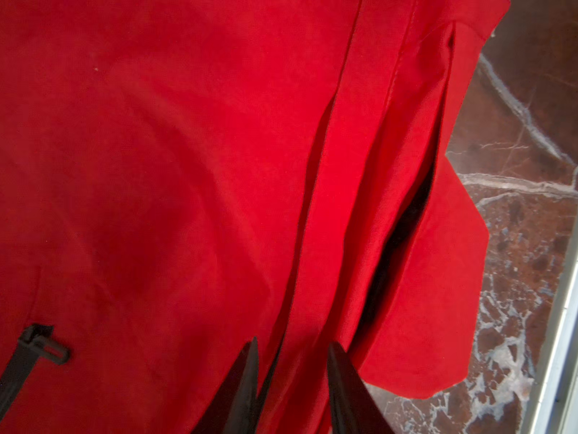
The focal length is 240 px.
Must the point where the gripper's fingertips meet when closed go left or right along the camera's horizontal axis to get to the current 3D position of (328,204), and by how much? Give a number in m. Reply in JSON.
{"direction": "right", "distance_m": 0.018}

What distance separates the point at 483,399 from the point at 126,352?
0.728 ft

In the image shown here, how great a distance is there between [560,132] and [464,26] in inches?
4.93

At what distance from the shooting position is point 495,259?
157 mm

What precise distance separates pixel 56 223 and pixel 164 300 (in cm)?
7.1

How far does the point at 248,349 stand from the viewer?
0.283 feet

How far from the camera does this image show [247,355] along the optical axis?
3.29 inches

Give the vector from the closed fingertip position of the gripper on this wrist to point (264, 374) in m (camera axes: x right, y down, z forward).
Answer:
(-0.012, 0.018, 0.020)

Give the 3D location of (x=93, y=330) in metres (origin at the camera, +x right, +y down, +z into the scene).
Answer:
(-0.113, 0.062, 0.143)

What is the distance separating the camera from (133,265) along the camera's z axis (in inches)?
5.36

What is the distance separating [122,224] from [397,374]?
0.161 m

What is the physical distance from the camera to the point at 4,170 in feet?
0.436

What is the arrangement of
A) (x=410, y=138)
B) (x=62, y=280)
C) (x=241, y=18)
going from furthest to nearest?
(x=62, y=280) → (x=241, y=18) → (x=410, y=138)

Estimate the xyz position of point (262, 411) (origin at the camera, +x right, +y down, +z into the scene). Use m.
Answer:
(-0.012, 0.082, 0.110)

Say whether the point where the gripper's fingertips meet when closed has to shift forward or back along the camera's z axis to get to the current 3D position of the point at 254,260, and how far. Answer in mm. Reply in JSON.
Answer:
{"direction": "forward", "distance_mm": 22}

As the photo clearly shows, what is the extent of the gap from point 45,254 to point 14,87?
0.273ft

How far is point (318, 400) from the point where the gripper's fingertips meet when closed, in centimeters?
2.5

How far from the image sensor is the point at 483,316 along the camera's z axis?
157 millimetres

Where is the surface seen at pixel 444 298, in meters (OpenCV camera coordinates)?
(0.077, 0.038, 0.118)

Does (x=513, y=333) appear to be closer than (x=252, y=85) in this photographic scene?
No

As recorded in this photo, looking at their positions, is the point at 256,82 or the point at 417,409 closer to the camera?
the point at 256,82

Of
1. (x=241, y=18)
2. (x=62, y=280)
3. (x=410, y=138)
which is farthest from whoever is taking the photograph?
(x=62, y=280)

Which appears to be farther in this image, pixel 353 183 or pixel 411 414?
pixel 411 414

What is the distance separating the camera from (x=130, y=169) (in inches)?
5.24

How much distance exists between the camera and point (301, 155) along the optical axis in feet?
0.400

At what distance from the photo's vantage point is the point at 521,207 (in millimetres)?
157

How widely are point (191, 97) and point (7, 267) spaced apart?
140 mm
